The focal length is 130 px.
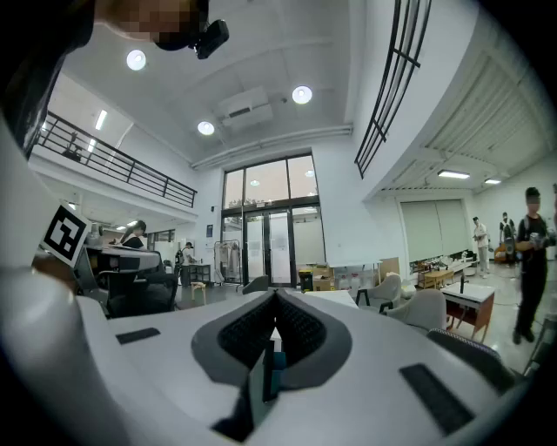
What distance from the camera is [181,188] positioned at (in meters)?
4.01

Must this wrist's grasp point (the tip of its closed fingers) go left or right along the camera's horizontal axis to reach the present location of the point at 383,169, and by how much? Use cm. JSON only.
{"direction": "right", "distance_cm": 199.9}

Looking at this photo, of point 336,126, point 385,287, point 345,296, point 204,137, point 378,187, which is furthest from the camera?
point 204,137

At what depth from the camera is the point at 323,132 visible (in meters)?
3.57

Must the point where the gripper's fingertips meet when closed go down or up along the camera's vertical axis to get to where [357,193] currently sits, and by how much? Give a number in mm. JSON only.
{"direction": "up", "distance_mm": 942}

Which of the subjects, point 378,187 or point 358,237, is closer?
point 378,187

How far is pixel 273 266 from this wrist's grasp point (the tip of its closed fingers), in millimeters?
3916

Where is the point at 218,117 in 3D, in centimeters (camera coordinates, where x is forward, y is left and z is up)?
(336.9, 190.3, 352.9)

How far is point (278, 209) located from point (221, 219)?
2.06 metres

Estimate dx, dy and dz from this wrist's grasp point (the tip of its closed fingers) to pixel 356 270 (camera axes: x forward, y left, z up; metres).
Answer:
(2.638, -1.861, -1.001)

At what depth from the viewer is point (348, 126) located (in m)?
3.24

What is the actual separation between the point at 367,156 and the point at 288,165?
2488mm

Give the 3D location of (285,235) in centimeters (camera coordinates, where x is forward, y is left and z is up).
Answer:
(390.6, -25.2, -30.0)

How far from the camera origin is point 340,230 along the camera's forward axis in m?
3.30

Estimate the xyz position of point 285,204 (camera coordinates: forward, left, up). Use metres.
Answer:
(4.027, -0.261, 0.657)

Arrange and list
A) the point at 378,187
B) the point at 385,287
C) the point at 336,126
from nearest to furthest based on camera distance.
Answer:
1. the point at 385,287
2. the point at 378,187
3. the point at 336,126

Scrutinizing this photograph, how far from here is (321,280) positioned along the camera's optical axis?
2569 millimetres

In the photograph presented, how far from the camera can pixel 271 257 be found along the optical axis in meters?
3.91

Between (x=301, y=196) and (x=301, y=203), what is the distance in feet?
0.81

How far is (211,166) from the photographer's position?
473.2cm

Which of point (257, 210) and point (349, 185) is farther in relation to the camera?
point (257, 210)

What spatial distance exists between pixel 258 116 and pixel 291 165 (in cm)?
187.5

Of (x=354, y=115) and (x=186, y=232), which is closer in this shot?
(x=354, y=115)

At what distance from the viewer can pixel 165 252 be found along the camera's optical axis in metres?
4.41

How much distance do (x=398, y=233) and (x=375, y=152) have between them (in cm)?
219.4

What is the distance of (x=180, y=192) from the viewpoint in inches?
159.15

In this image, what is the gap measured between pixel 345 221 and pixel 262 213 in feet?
8.15
